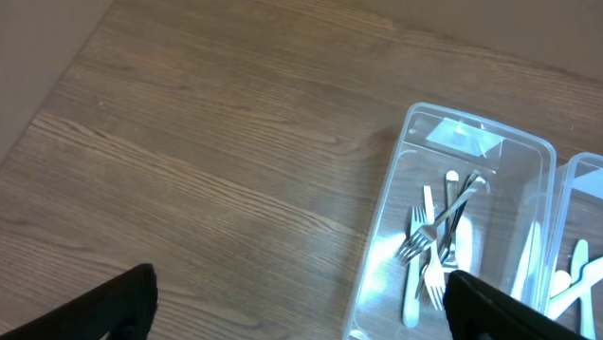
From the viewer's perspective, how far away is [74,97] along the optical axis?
1.649 feet

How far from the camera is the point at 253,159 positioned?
47.1 centimetres

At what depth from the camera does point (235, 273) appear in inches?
16.63

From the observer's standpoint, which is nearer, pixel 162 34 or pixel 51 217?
pixel 51 217

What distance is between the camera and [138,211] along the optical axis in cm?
44.7

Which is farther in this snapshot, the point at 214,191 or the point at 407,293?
the point at 214,191

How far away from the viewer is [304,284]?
41.9 cm

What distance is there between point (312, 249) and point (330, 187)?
93 mm

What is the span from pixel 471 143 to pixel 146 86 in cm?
50.9

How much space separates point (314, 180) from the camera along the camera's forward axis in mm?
462

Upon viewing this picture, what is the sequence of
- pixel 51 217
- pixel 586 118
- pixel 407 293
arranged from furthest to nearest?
pixel 586 118, pixel 51 217, pixel 407 293

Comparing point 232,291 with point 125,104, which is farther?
point 125,104

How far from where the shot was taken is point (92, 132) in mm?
484

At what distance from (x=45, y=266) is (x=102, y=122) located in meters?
0.223

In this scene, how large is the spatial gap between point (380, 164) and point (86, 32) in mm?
555

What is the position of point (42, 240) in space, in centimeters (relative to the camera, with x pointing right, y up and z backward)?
(-36.9, -10.1, -43.4)

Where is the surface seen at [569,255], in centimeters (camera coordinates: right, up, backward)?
(38.0, -12.0, -43.0)

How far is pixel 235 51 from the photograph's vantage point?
1.738 ft

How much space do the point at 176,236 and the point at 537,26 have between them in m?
0.623

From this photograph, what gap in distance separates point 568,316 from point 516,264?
3.38 inches

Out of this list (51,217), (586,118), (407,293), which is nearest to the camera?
(407,293)

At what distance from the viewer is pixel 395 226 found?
0.442 metres

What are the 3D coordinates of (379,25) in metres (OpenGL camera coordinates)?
(0.140, 0.258, -0.547)
